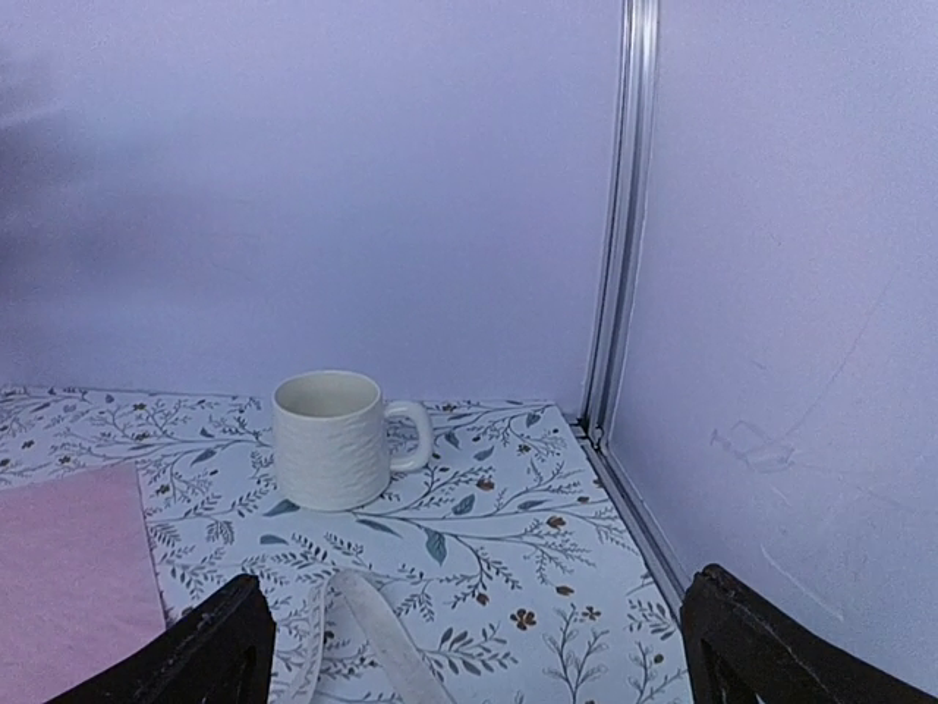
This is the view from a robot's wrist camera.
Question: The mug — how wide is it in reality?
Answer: Roughly 5.0 inches.

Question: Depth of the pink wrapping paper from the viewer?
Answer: I'd say 9.4 inches.

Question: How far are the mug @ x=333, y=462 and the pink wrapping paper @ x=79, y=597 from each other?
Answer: Estimated: 8.7 inches.

